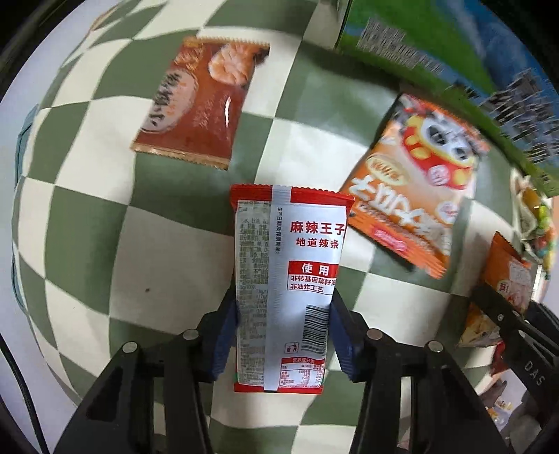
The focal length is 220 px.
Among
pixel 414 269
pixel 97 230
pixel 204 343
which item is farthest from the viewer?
pixel 414 269

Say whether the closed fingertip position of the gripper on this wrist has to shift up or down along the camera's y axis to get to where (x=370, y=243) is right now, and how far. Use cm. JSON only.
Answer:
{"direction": "up", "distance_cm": 3.0}

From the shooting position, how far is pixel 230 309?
0.096 m

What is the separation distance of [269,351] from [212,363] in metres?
0.048

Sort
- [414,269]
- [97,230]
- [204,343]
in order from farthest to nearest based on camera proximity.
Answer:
[414,269] > [97,230] > [204,343]

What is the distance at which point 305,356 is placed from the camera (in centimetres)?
10.5

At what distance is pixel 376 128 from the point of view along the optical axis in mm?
115

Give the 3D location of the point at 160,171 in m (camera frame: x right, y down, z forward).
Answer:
(-0.067, -0.036, 0.104)

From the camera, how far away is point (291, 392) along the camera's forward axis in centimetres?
10.9

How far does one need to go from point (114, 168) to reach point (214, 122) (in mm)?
67

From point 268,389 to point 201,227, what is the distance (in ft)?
0.341

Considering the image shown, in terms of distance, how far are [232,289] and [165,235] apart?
4.7 cm

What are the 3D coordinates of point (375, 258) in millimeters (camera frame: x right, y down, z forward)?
(57, 14, 118)

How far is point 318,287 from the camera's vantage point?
0.100 m

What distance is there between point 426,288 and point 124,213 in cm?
20.0

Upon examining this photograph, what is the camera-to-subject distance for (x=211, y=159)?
0.106 meters

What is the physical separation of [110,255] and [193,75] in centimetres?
12.1

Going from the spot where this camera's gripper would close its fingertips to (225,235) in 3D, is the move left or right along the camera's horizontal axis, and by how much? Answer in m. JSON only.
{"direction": "left", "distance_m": 0.028}

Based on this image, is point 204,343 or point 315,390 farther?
point 315,390

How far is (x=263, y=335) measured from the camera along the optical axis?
0.104m

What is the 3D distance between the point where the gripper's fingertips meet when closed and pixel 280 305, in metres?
0.029

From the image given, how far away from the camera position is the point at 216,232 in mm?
109

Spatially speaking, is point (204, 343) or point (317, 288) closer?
point (204, 343)

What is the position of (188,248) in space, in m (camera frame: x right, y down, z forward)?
(-0.049, 0.007, 0.107)

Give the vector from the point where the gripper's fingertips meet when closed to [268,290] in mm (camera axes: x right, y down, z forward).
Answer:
(-5, -9, -29)

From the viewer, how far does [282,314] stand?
103 mm

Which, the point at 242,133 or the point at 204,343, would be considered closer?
the point at 204,343
